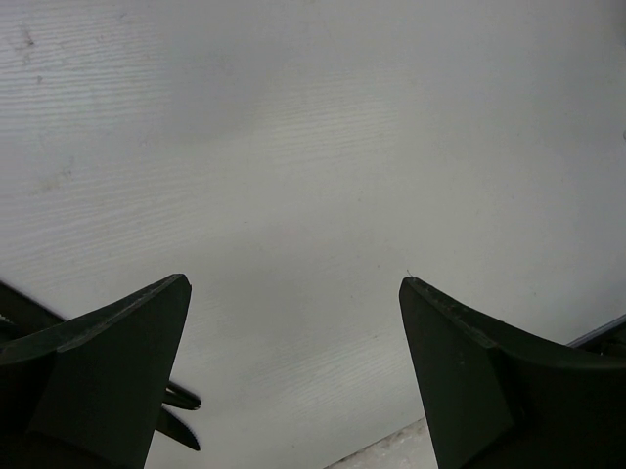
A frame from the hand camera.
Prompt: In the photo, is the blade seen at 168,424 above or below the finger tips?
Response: In the photo, the blade seen at 168,424 is below the finger tips.

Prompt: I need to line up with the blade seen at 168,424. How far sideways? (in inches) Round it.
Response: The left-right offset of the blade seen at 168,424 with respect to the end effector is 4 inches left.

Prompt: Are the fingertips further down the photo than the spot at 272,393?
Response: No.

